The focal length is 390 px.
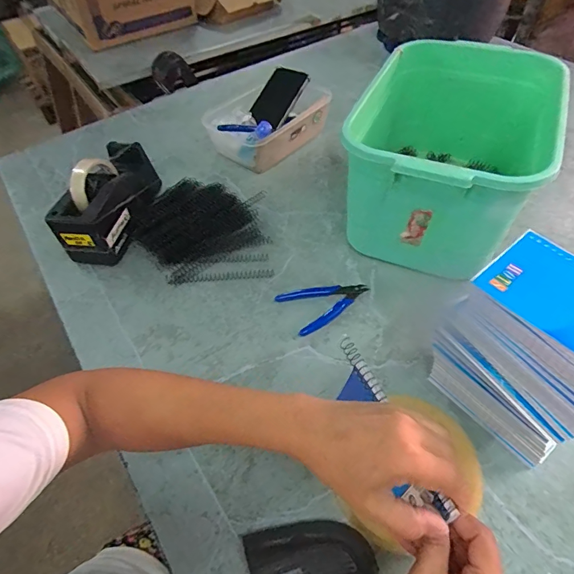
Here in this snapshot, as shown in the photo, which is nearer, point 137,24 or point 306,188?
point 306,188

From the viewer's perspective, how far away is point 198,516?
0.399 meters

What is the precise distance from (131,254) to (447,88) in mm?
589

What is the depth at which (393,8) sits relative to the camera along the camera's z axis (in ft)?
3.376

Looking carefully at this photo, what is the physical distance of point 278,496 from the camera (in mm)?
404

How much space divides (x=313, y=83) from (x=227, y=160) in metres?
0.435

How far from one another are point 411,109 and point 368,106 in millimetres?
192

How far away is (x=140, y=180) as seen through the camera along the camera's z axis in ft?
2.206

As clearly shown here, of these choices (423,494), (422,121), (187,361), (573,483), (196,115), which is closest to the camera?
(423,494)

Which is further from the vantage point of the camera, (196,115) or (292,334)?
(196,115)

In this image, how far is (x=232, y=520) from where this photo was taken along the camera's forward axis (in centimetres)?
39.5

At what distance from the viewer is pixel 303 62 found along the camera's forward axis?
1023 millimetres

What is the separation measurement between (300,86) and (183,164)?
28.7 centimetres

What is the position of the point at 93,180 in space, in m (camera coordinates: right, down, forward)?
(-0.302, -0.167, 0.618)

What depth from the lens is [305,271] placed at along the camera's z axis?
0.586 metres

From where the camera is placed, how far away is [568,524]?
0.372 meters

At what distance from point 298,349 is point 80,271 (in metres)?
0.385

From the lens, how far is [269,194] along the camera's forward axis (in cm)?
69.5

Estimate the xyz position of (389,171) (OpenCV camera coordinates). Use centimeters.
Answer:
(11.6, -13.0, 44.5)

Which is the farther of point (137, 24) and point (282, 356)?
point (137, 24)

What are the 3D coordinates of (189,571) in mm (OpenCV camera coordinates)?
(-91, 267, 371)

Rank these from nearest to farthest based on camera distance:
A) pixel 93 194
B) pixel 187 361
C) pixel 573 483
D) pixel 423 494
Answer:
pixel 423 494 → pixel 573 483 → pixel 187 361 → pixel 93 194

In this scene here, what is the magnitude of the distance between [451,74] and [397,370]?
492 millimetres
